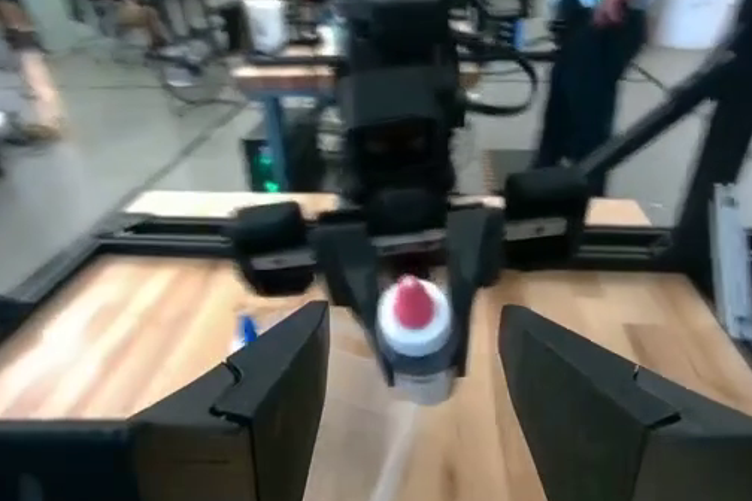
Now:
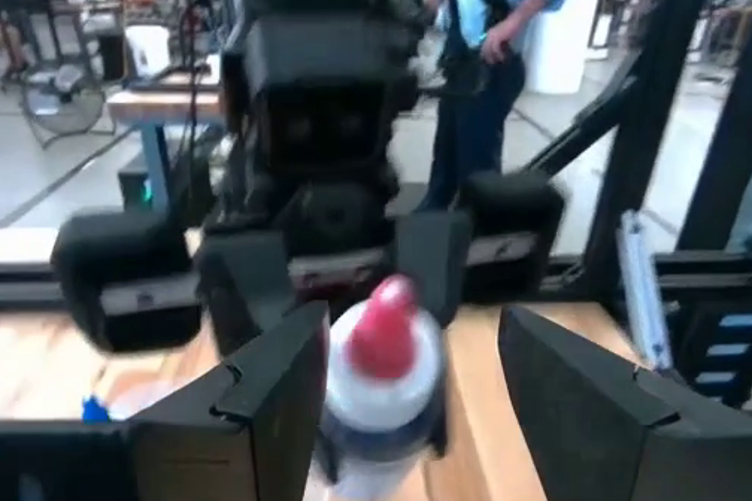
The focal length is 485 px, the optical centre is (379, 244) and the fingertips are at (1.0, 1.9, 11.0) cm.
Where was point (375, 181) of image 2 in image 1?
[436, 180]
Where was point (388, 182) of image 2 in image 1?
[447, 180]
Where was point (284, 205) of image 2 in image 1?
[369, 199]
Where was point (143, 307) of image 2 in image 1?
[278, 266]
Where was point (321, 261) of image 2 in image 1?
[396, 238]
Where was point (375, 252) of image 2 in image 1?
[436, 232]
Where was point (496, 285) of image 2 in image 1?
[541, 256]
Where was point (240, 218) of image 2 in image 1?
[341, 207]
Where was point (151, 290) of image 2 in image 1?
[283, 256]
